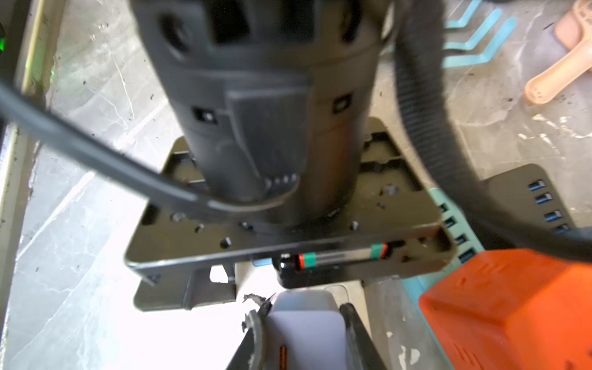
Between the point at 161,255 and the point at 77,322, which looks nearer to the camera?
the point at 161,255

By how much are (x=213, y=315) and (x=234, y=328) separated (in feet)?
0.057

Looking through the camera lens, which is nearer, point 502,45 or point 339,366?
point 339,366

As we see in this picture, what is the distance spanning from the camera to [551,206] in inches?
5.94

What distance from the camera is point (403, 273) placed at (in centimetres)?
8.1

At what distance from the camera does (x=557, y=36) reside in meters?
0.222

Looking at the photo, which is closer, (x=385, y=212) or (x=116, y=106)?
(x=385, y=212)

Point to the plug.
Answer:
(304, 349)

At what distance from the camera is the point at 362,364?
2.48 inches

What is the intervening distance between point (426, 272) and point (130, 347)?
7.52 inches

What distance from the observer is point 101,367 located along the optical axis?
0.488 feet

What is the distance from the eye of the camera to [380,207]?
73mm

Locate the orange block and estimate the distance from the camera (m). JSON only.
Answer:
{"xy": [512, 315], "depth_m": 0.078}

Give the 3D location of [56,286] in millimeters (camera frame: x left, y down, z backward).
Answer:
(171, 68, -161)

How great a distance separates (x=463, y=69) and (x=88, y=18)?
0.368 m

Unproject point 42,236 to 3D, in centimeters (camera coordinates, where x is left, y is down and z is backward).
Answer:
(19.0, 3.6, -17.0)

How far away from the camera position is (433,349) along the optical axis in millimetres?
153

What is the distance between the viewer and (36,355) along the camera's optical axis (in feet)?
0.494

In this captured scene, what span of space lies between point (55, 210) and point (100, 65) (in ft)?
0.410
